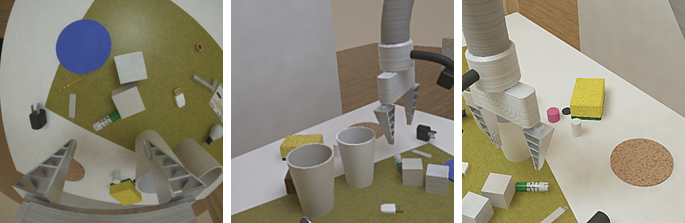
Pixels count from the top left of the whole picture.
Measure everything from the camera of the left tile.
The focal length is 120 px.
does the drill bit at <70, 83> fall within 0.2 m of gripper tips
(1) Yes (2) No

1

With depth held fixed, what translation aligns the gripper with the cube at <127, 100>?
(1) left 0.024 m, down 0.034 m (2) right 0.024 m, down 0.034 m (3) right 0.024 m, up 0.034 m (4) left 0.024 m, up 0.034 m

3

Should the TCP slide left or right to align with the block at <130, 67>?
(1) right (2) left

1

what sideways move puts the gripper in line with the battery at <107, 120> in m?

left 0.004 m

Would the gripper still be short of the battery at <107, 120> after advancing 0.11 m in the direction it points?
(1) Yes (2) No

2

